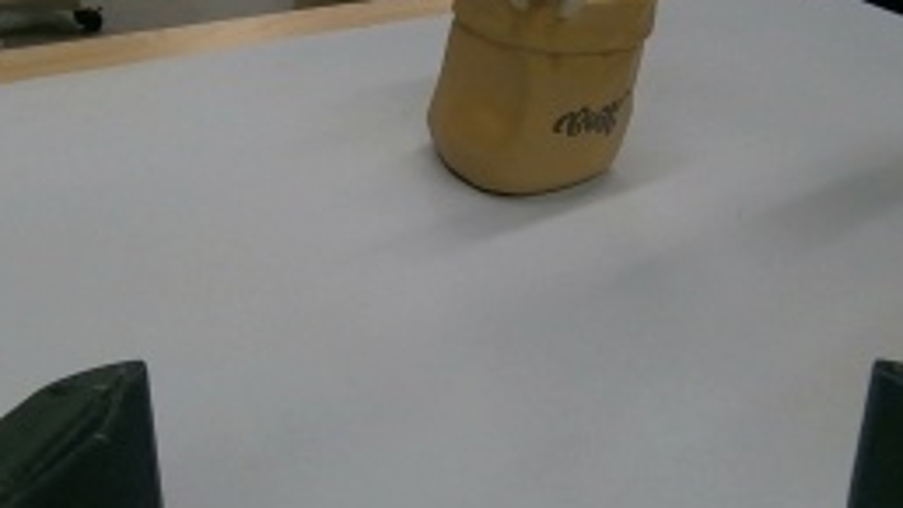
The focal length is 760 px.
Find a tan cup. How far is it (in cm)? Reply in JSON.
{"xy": [530, 103], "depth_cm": 28.5}
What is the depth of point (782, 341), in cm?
25.7
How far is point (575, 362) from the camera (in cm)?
24.0
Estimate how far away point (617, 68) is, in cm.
28.9
